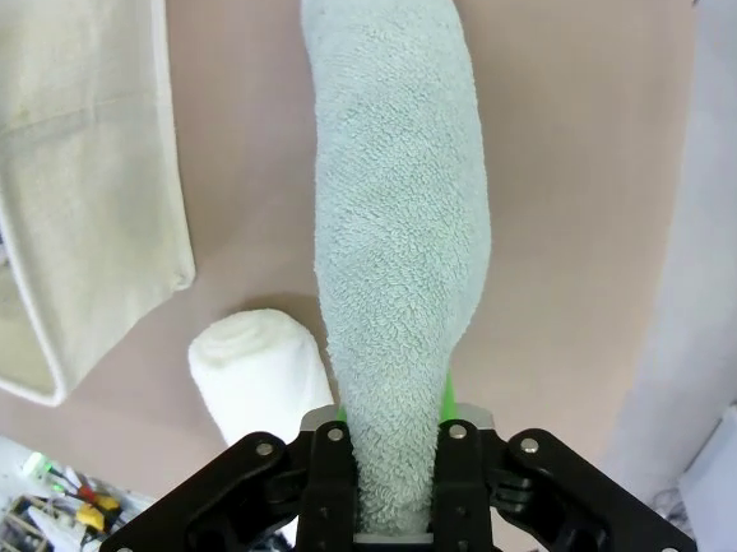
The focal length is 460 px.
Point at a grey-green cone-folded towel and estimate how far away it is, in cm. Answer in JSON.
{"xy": [395, 195], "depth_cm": 12.6}
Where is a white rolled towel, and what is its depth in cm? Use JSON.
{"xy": [259, 374], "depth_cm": 26.7}
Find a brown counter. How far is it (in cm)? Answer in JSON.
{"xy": [565, 195], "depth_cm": 26.3}
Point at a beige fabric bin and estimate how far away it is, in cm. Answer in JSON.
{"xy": [88, 170], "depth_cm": 20.3}
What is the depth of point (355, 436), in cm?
10.2
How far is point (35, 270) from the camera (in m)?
0.17
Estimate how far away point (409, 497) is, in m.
0.09
